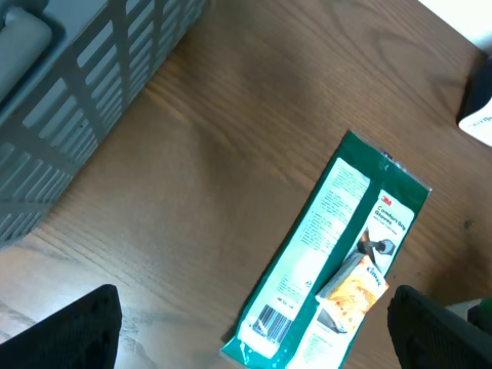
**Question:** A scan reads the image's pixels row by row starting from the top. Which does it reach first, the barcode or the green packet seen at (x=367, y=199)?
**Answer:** The green packet.

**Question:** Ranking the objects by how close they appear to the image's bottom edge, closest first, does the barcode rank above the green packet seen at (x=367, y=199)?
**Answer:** Yes.

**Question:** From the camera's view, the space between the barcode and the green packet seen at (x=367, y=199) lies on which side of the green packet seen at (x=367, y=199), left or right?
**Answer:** Left.

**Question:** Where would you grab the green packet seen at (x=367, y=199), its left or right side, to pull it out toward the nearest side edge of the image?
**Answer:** Right.

